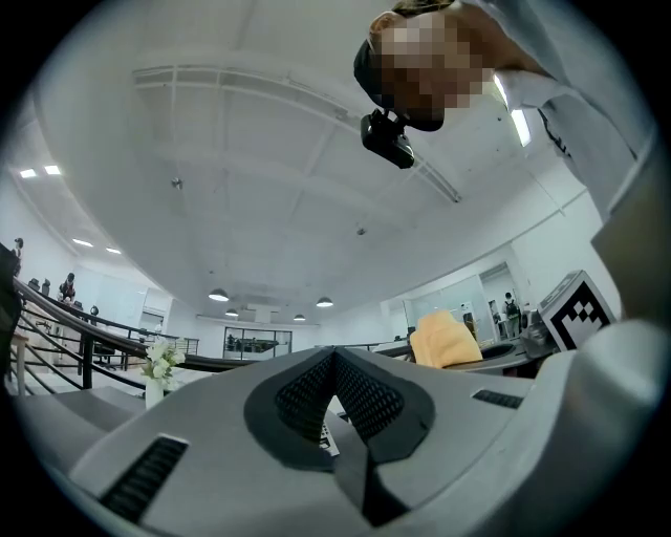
Is the cloth located at (446, 341) at a shallower depth than the surface at (390, 210)? True or false?
true
Is the surface at (233, 352) at a shallower depth than the surface at (387, 194)? True or false?
false
Is the surface at (267, 318) at a shallower depth than the surface at (288, 230)? True or false?
false
Is the surface at (212, 349) at a shallower depth than the surface at (222, 235)? True or false?
false
